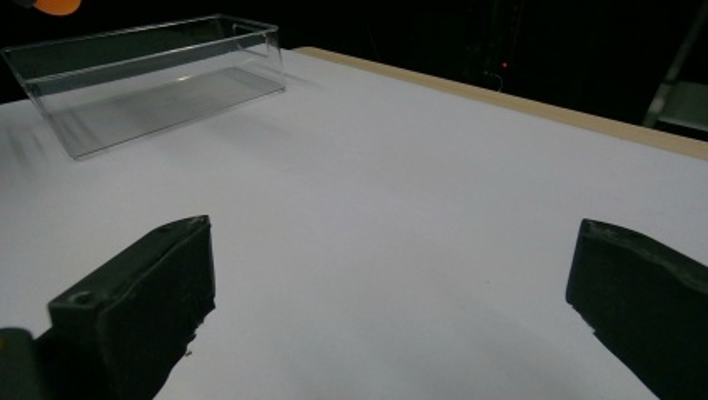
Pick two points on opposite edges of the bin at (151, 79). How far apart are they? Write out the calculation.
Actual size ≈ 25.0 cm
Edge pixels: (36, 103), (281, 64)
Apparent size = √((281 − 36)² + (103 − 64)²) = 248 px
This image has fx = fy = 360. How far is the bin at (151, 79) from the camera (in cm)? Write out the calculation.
Depth = focal length × actual size ÷ apparent size = 360 × 25.0 ÷ 248 = 36.3 cm
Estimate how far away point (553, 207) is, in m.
0.26
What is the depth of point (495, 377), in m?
0.17
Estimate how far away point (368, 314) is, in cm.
19.6
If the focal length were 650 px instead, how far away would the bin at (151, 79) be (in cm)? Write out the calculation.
Depth = focal length × actual size ÷ apparent size = 650 × 25.0 ÷ 248 = 65.5 cm
